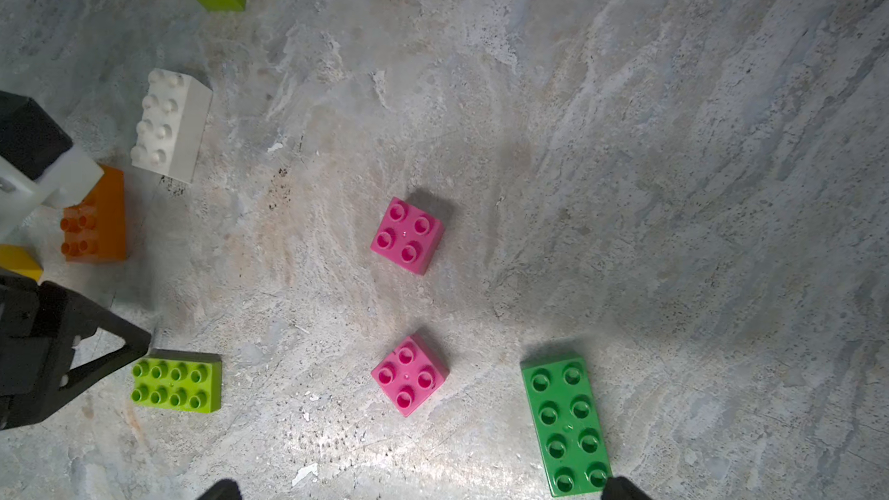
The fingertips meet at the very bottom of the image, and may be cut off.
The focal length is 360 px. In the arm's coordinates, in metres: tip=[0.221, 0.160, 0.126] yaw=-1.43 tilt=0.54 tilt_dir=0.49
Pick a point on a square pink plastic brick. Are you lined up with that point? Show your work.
Square pink plastic brick: at (409, 374)
Spot straight below the gripper: (459, 393)
Offset right in the picture ≈ -0.026 m
Offset up in the picture ≈ 0.013 m
Picture right, in the arm's axes = (cos(yaw), sin(yaw)) = (cos(-1.43), sin(-1.43)) = (0.140, -0.990)
Picture up, in the arm's axes = (-sin(yaw), cos(yaw)) = (0.990, 0.140)
Move = offset right · picture right + offset up · picture up = -0.026 · (0.140, -0.990) + 0.013 · (0.990, 0.140) = (0.009, 0.028) m
Target = tip + move = (0.221, 0.160) + (0.009, 0.028) = (0.230, 0.188) m
Distance to move = √(0.009² + 0.028²) = 0.029 m
Lined up (within 0.02 m)? 0.029 ≥ 0.02, so no
